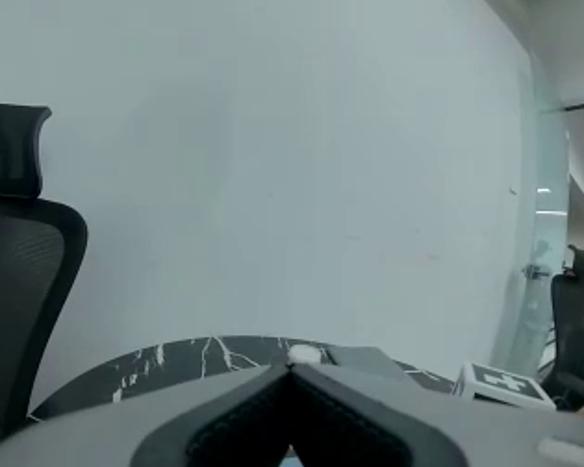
Prompt: Range to point 299,302? A rough figure will do.
Response: around 75 centimeters

Prompt: Check which of point 369,262 and point 102,12 is farther from the camera.
Response: point 369,262

Prompt: distance from camera to point 230,8? A rough figure will do.
Response: around 62 centimeters

